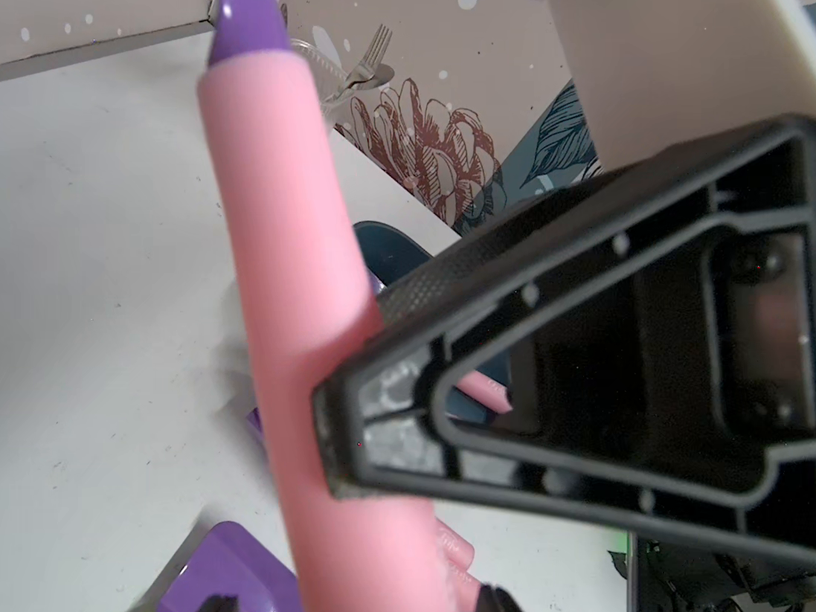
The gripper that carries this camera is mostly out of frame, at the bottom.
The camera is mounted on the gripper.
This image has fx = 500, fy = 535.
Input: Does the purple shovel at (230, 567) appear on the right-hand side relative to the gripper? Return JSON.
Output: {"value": false}
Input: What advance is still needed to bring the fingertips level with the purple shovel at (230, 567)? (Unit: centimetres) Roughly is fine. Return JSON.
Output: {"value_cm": 13}
